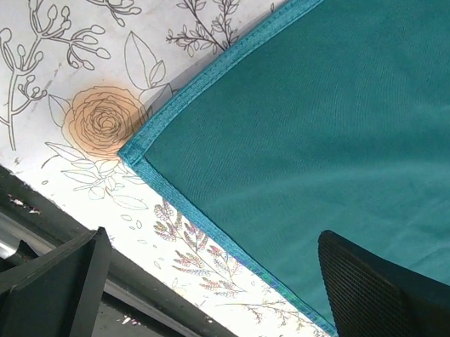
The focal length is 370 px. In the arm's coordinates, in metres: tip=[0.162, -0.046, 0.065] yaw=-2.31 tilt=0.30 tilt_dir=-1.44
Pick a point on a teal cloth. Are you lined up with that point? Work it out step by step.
Teal cloth: pixel (383, 130)
Spot straight below the gripper: (191, 157)
Offset right in the picture: about 0.111 m
Offset up in the picture: about 0.006 m
Picture right, in the arm's axes = (cos(yaw), sin(yaw)) = (cos(-2.31), sin(-2.31)) = (-0.674, -0.739)
Picture up, in the arm's axes = (-sin(yaw), cos(yaw)) = (0.739, -0.674)
Move = offset right * picture right + offset up * picture up = 0.111 * (-0.674, -0.739) + 0.006 * (0.739, -0.674) = (-0.070, -0.086) m
Goal = tip + move = (0.162, -0.046) + (-0.070, -0.086) = (0.092, -0.132) m
Distance to move = sqrt((-0.070)^2 + (-0.086)^2) = 0.111 m
Lined up (within 0.02 m)? 0.111 >= 0.02, so no
